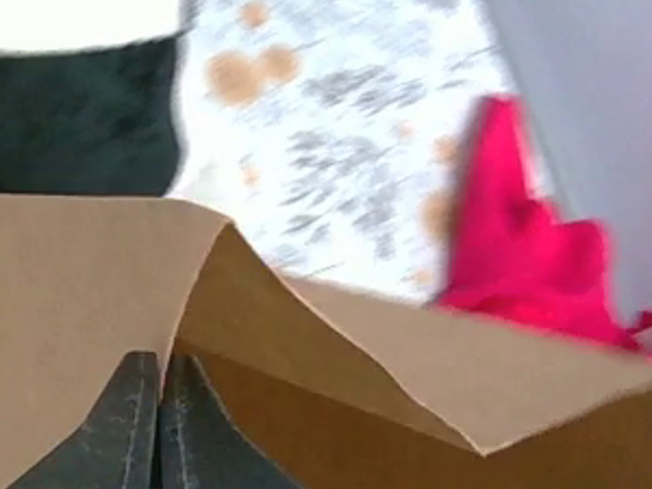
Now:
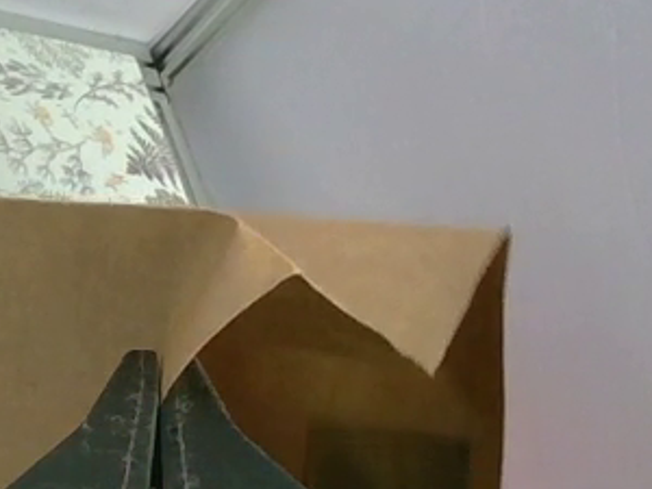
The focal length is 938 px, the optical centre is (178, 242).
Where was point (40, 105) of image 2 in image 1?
out of view
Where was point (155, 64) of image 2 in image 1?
out of view
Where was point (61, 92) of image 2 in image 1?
out of view
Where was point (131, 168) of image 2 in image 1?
out of view
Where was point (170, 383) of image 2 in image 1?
on the gripper
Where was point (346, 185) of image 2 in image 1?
out of view
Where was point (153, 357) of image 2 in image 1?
on the gripper
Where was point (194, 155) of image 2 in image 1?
out of view
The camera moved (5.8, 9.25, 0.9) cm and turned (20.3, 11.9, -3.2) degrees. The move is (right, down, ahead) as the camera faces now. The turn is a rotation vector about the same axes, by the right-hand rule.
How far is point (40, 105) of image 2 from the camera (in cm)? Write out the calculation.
Same point in image 1: out of view, so can't triangulate
Depth by eye: about 75.0 cm
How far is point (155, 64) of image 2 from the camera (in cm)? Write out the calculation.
Same point in image 1: out of view, so can't triangulate
Depth by eye: about 91.2 cm
